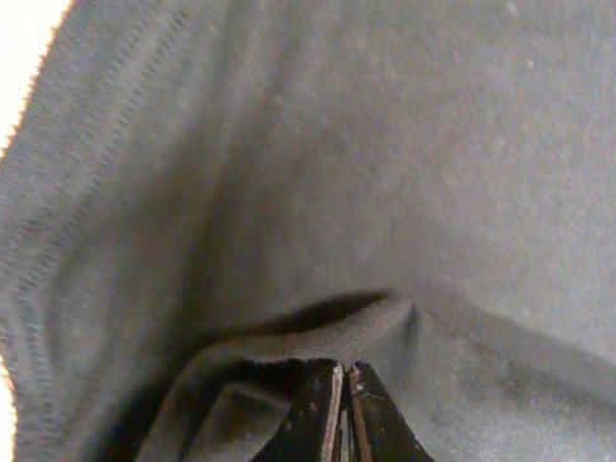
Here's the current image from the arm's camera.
7in — is pixel (x=186, y=27) closer than that to the camera?

yes

Give me the depth of the black fabric at pixel (x=451, y=167).

Approximately 5.3in.

how far away is pixel (x=543, y=150) from the camera in this shot

About 5.4in from the camera.

depth of pixel (x=322, y=123)

Its depth is about 5.3in.

What is the Euclidean distance between pixel (x=416, y=66) and the black fabric at pixel (x=451, y=167)?

Looks like 1.4in.

What's the z-distance of pixel (x=570, y=254) from the camera?

5.5in.

How far is pixel (x=416, y=66) from where the picture was taken?

Its depth is about 5.2in.

